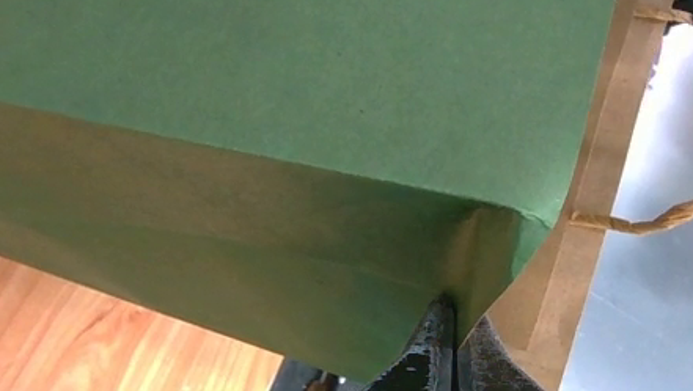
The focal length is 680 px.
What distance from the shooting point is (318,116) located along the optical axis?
10.1 cm

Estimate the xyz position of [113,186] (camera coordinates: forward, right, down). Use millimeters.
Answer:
(134, -42, -1)

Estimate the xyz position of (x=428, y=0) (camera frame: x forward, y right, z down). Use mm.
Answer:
(102, 13, -29)

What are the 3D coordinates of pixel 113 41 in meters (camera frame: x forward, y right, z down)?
(0.116, -0.036, -0.024)

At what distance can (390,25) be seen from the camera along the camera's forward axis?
0.336 feet

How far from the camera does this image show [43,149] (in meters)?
0.130

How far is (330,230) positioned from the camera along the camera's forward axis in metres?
0.117

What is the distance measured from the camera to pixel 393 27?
0.335 feet

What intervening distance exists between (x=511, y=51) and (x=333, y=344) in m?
0.106

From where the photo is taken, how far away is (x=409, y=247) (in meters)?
0.113

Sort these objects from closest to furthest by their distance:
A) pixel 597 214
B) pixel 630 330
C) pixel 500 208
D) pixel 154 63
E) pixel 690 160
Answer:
1. pixel 500 208
2. pixel 154 63
3. pixel 597 214
4. pixel 630 330
5. pixel 690 160

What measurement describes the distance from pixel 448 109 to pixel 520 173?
1.4 cm

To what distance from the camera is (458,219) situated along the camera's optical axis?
0.322ft

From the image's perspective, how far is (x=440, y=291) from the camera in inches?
4.98

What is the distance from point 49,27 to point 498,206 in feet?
0.261

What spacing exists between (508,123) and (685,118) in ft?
1.750

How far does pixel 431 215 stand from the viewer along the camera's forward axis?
10.0cm

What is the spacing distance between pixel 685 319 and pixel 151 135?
51.6cm

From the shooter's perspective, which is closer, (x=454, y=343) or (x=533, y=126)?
(x=533, y=126)

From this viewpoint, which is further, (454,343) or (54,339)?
(54,339)

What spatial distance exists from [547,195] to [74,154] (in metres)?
0.083

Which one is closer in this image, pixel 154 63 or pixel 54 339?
pixel 154 63

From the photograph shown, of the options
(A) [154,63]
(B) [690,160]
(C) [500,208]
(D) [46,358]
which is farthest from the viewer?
(B) [690,160]
